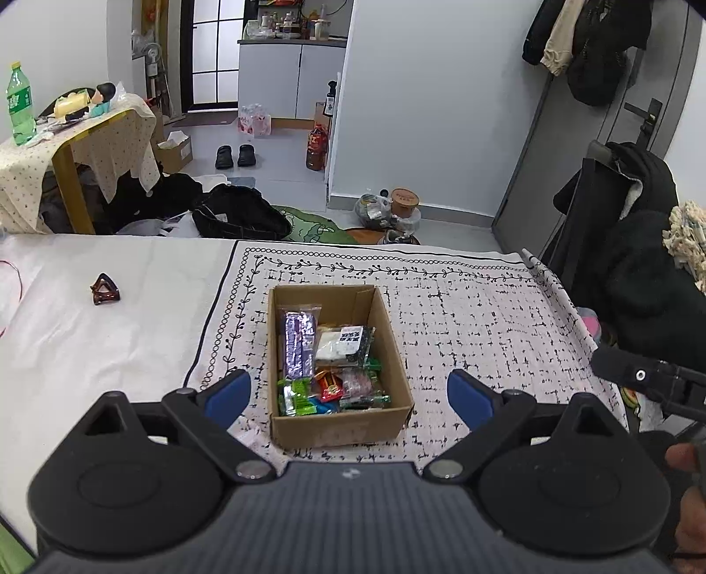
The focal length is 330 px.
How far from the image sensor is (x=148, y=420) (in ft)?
0.254

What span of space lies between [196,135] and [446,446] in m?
2.594

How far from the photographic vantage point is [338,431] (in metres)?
0.326

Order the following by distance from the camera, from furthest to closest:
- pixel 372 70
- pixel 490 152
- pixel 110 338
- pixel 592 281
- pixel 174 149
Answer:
pixel 174 149 > pixel 490 152 > pixel 372 70 > pixel 592 281 > pixel 110 338

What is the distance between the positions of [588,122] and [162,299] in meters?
1.435

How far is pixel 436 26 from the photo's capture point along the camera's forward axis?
0.941 m

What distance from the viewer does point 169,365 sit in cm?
41.3

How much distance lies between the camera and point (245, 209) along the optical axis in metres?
1.147

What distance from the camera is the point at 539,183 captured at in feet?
4.025

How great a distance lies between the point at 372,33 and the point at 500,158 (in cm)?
82.9

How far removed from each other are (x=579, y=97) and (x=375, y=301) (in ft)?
3.638

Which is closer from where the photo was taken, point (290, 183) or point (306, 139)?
point (290, 183)

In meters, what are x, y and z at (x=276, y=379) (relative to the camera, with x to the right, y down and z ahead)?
(-0.089, 0.104, 0.383)

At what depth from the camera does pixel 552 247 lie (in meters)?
0.761

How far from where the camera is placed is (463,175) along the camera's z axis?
4.743ft

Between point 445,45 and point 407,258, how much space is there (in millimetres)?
1038

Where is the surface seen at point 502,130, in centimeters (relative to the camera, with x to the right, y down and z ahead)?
(70.5, -75.7, 125.8)

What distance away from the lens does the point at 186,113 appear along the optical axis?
8.101ft

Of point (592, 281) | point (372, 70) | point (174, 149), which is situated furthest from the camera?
point (174, 149)

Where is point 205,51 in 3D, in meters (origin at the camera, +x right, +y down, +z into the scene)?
(-1.272, -2.140, 2.096)

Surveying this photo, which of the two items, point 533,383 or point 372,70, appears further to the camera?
point 372,70

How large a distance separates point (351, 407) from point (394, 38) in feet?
4.313

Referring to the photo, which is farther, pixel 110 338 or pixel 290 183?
pixel 290 183
